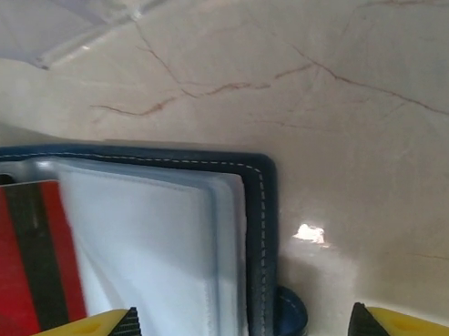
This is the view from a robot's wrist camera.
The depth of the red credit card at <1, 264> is 5 inches.
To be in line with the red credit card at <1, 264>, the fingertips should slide 3 inches left.
